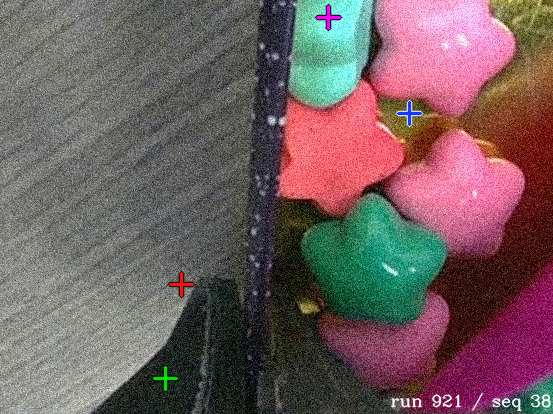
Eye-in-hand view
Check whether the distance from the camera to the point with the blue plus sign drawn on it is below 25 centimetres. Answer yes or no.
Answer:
yes
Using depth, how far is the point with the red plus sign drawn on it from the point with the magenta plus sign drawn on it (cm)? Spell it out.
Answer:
seven centimetres
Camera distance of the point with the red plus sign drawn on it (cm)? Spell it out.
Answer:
sixteen centimetres
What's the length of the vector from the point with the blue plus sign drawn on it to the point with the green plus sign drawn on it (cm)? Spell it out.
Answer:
six centimetres
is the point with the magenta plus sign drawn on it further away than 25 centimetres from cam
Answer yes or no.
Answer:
no
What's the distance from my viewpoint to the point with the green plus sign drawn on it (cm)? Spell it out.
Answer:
ten centimetres
